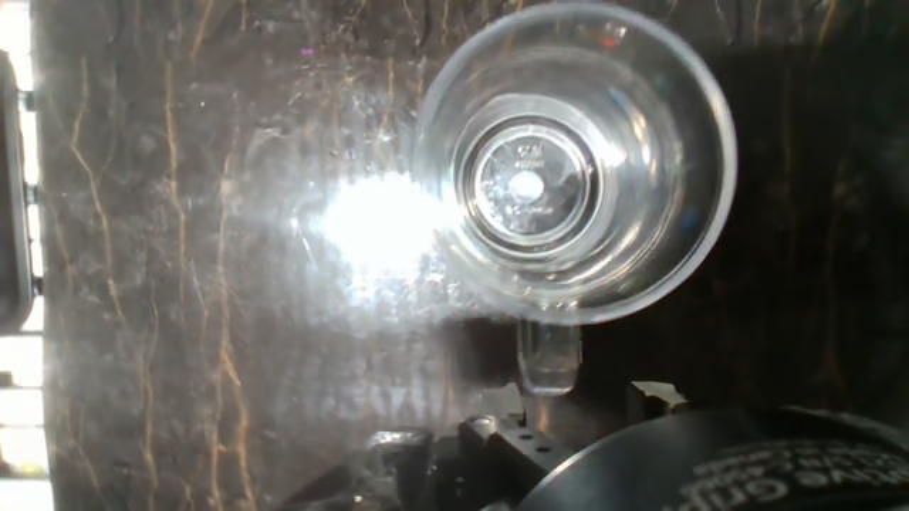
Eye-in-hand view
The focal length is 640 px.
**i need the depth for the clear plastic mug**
0.306 meters.

